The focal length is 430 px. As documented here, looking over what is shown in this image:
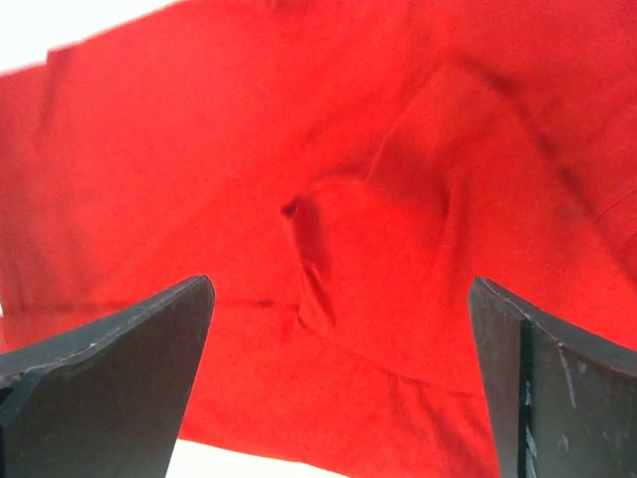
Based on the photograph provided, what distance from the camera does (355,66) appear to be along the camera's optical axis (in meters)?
0.237

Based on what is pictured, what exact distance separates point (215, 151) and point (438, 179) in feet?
0.509

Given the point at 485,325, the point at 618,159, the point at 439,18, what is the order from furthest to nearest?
the point at 439,18
the point at 618,159
the point at 485,325

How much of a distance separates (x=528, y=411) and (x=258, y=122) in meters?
0.232

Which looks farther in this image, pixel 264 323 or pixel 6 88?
pixel 6 88

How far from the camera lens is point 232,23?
0.276 meters

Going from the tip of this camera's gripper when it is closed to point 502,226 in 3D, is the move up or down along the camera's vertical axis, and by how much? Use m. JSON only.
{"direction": "up", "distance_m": 0.023}

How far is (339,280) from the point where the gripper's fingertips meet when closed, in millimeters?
112

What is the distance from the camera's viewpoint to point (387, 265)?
243mm

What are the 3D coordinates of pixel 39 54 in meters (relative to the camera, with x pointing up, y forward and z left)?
(0.157, 0.379, 0.236)

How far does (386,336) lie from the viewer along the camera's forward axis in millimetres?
250

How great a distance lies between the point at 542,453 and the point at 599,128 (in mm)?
160

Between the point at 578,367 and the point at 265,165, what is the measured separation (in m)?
0.232

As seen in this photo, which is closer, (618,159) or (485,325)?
(485,325)

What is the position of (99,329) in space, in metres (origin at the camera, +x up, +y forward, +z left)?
(-0.020, 0.100, 0.049)

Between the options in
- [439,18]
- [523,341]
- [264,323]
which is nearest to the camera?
[523,341]

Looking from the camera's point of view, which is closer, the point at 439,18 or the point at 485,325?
the point at 485,325

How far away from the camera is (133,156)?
33.7 centimetres

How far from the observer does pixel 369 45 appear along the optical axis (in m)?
0.231

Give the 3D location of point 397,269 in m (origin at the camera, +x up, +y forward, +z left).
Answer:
(-0.017, 0.241, -0.046)

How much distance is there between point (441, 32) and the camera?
21.2 cm

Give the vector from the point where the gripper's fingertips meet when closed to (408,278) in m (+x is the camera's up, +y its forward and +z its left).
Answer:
(-0.005, 0.089, -0.045)

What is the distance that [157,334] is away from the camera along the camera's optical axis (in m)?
0.113

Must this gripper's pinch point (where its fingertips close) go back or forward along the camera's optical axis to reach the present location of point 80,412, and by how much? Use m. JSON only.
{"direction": "back", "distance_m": 0.066}

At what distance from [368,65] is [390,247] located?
0.102 m

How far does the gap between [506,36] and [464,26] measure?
21 millimetres

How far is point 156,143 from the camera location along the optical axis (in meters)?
0.323
